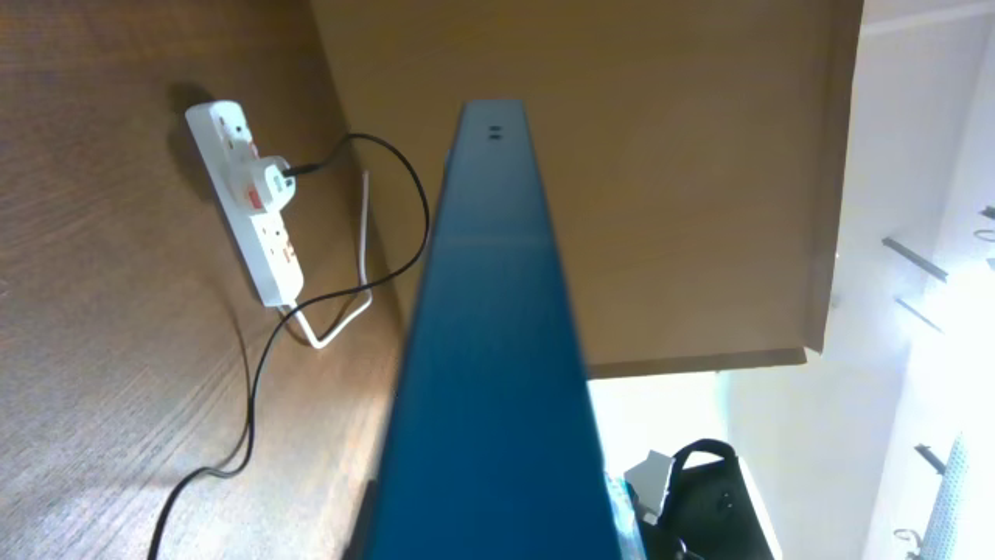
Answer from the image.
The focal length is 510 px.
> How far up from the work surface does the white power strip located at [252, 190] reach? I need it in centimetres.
6.0 centimeters
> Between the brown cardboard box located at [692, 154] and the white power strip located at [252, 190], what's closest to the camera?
the white power strip
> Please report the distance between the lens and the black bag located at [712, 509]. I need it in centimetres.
25.4 centimeters
